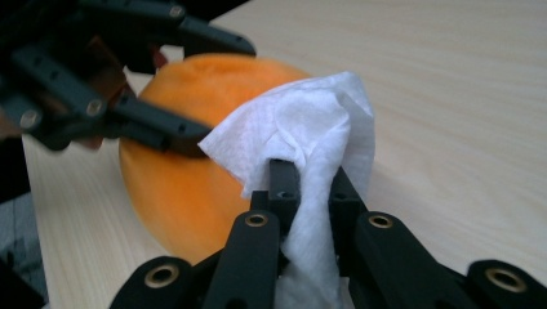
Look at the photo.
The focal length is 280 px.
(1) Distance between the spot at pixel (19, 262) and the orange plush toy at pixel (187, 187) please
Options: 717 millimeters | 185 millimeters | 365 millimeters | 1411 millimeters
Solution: 1411 millimeters
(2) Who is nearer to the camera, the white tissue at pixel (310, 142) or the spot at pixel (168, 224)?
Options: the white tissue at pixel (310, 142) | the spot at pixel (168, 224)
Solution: the white tissue at pixel (310, 142)
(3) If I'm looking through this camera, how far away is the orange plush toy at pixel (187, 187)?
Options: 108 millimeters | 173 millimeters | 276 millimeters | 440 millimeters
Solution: 108 millimeters
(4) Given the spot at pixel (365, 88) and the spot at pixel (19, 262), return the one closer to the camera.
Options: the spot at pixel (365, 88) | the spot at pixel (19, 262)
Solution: the spot at pixel (365, 88)
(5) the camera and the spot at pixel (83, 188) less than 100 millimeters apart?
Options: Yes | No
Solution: No
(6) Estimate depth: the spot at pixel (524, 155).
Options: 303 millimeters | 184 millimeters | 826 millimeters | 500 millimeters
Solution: 184 millimeters
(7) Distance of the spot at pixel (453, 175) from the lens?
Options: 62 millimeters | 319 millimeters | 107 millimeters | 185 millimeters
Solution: 185 millimeters
